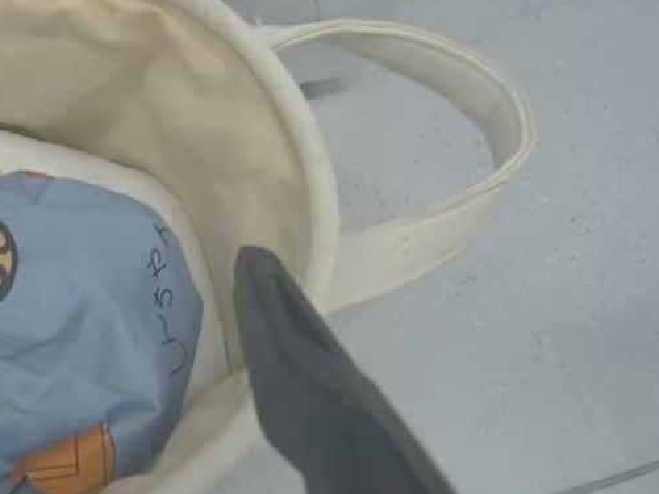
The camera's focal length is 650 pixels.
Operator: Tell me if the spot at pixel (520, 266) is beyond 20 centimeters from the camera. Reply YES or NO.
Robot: YES
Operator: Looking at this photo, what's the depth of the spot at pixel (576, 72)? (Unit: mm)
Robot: It's about 589 millimeters away.
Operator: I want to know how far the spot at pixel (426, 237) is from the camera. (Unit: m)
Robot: I'd say 0.259 meters.
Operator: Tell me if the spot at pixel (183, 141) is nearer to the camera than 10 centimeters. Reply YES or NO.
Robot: NO
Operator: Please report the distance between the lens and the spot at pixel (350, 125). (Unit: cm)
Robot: Roughly 49.4 centimeters from the viewpoint.
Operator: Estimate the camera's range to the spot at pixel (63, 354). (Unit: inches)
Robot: Around 8.1 inches.
